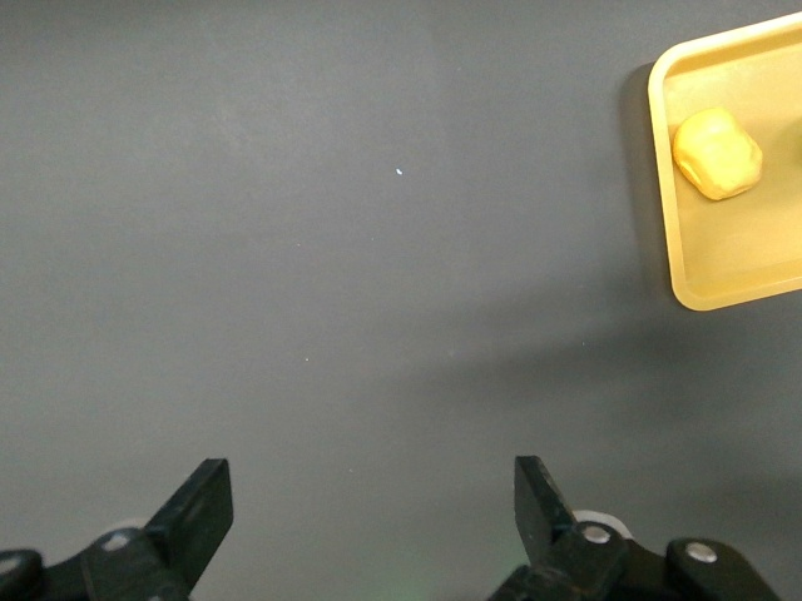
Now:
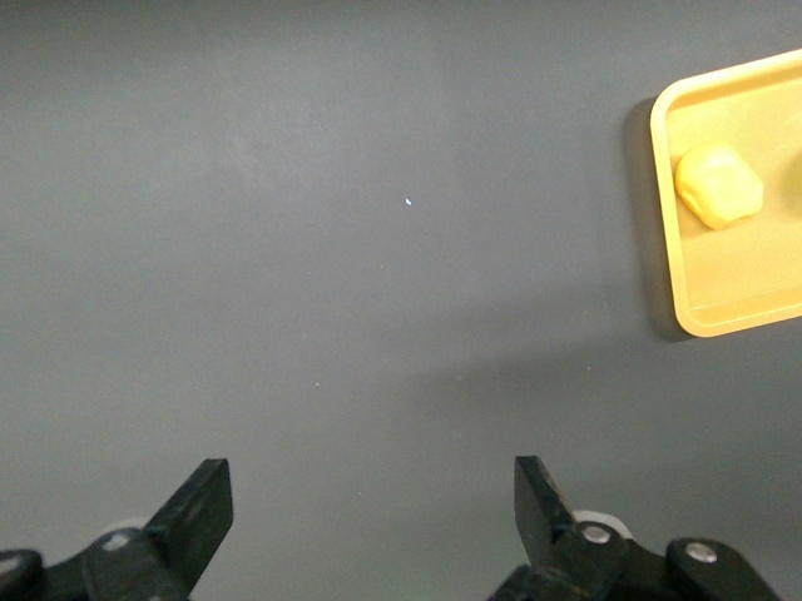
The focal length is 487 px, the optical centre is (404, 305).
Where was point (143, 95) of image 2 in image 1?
[124, 59]
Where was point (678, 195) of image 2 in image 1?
[676, 166]
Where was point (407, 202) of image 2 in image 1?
[398, 171]
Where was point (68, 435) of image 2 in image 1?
[50, 414]
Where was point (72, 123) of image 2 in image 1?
[49, 88]
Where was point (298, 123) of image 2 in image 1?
[286, 89]
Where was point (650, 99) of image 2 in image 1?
[648, 65]
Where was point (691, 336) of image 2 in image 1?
[688, 310]
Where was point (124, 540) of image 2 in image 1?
on the gripper
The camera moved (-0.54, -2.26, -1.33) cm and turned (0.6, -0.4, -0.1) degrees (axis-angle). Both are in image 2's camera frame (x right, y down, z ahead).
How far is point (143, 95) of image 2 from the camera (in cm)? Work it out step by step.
Same point in image 1: (124, 59)
Lens distortion: small
Corrected for the turn = (124, 59) rotated by (-0.6, 0.4, 0.1) degrees = (130, 66)
Disparity in y = 66 - 95 = -29 px
Pixels from centre = 66 - 305 = -239 px
Depth = (focal length * move down - pixels from centre * move ahead) / disparity = (487 * (-2.26) - (-239) * (-1.33)) / (-29) = (-1100.62 - 317.87) / (-29) = -1418.49 / (-29) = 48.9 cm
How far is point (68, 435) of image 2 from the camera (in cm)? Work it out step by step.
Same point in image 1: (50, 414)
Lens distortion: small
Corrected for the turn = (50, 414) rotated by (-0.6, 0.4, 0.1) degrees = (54, 418)
Disparity in y = 418 - 435 = -17 px
Pixels from centre = 418 - 305 = 113 px
Depth = (focal length * move down - pixels from centre * move ahead) / disparity = (487 * (-2.26) - 113 * (-1.33)) / (-17) = (-1100.62 - (-150.29)) / (-17) = -950.33 / (-17) = 55.9 cm
